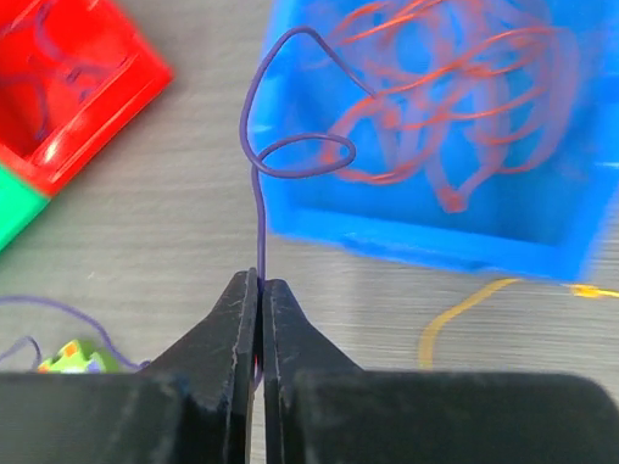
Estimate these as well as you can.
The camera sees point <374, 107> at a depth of 333 millimetres.
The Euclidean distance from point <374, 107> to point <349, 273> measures 105 millimetres.
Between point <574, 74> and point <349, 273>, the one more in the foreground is point <574, 74>.
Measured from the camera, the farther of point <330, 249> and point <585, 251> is point <330, 249>.
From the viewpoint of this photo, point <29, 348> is 359 millimetres away.
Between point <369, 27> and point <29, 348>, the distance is 321 millimetres.
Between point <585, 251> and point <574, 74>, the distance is 100 millimetres.
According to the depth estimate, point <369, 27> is 342 millimetres from the camera.
